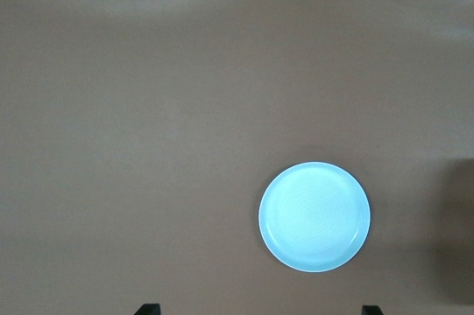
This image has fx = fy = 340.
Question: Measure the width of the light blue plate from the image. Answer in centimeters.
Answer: 19cm

